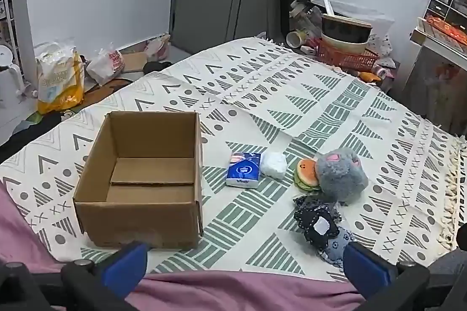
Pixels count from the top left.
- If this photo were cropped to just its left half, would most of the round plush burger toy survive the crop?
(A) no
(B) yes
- (A)
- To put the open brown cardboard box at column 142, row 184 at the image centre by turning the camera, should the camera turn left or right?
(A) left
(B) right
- (A)
